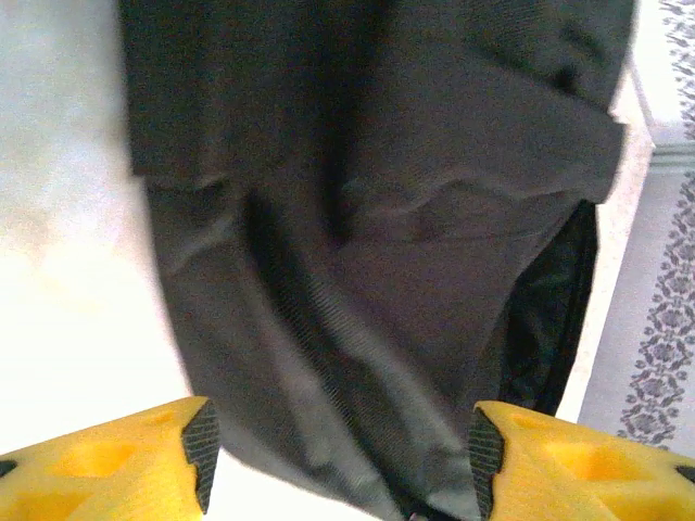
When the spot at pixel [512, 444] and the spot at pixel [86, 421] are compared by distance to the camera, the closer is the spot at pixel [512, 444].
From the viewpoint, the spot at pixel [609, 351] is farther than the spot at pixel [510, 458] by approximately 67.5 centimeters.
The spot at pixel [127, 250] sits 19.4 centimeters from the camera.
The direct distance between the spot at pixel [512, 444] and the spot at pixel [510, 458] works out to 0.3 centimeters.
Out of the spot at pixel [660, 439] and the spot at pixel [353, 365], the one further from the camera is the spot at pixel [660, 439].
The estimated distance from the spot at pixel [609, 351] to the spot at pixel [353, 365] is 76.9 centimeters.
